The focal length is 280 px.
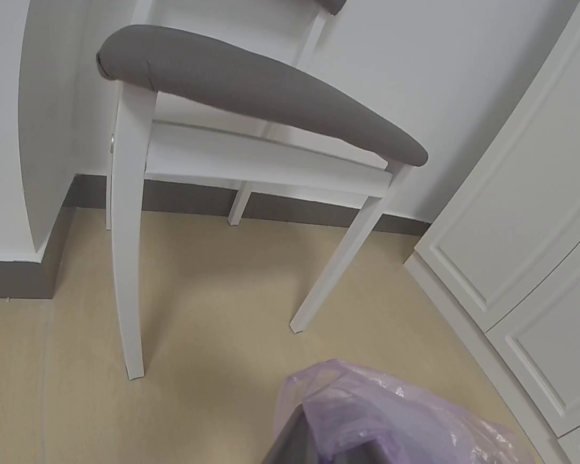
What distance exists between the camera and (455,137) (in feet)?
3.112

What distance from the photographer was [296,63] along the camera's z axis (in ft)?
1.844

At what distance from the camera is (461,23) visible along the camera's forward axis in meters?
0.628

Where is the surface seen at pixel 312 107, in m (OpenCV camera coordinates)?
(0.017, -0.101, 0.216)

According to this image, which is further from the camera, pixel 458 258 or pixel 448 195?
pixel 448 195

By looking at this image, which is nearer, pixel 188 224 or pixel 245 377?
pixel 245 377

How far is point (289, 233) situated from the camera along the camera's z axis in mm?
875

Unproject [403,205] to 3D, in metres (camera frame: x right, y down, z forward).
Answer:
(0.480, -0.120, 1.112)

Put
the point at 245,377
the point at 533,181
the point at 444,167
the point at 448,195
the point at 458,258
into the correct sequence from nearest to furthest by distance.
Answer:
1. the point at 245,377
2. the point at 533,181
3. the point at 458,258
4. the point at 444,167
5. the point at 448,195

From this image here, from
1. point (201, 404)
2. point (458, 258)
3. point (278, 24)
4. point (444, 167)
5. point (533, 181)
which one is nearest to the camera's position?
point (201, 404)

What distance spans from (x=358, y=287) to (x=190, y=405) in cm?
56.2

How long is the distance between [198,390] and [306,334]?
26.2 cm

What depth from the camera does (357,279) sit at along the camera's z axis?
0.815m

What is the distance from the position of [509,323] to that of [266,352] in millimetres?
701

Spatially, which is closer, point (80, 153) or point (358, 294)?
point (80, 153)

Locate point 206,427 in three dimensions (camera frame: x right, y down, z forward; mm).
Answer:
(-135, 293, 353)

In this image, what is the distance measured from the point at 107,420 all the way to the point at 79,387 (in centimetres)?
6.9

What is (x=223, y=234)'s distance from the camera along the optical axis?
2.452ft

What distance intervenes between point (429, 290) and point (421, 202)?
17.02 inches

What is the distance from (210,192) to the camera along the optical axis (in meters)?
0.741

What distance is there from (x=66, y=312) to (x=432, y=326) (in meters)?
0.940

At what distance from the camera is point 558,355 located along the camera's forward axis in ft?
1.593

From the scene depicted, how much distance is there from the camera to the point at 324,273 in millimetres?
493
